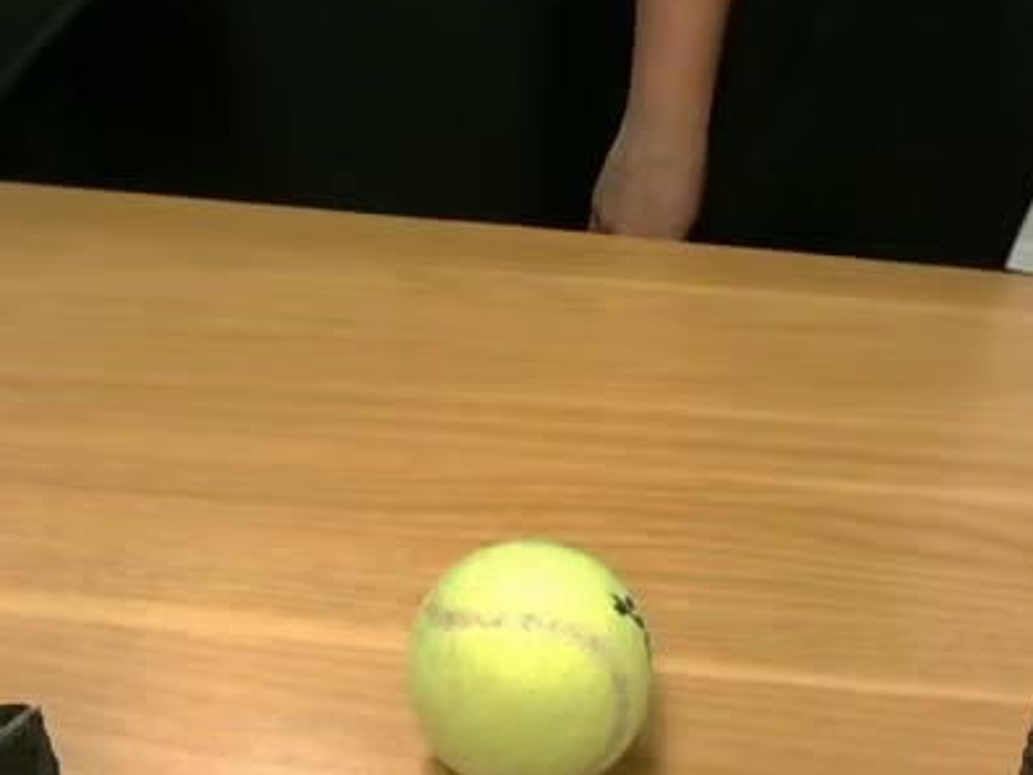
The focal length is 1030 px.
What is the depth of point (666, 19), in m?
0.596
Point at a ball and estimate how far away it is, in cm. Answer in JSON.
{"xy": [530, 671], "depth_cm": 23.9}
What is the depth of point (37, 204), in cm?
59.3
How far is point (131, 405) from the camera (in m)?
0.420
